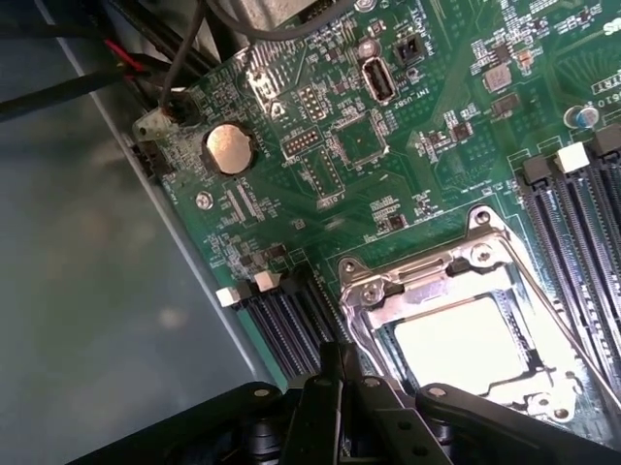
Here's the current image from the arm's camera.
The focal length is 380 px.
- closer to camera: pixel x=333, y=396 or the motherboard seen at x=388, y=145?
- pixel x=333, y=396
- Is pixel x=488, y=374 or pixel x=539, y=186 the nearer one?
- pixel x=539, y=186
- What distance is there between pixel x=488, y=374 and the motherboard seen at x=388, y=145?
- 102 mm
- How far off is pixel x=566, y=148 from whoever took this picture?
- 113 mm
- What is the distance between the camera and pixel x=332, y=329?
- 171 mm
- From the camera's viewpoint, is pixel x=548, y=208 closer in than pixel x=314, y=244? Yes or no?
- yes
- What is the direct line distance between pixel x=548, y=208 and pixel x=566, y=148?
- 28 mm
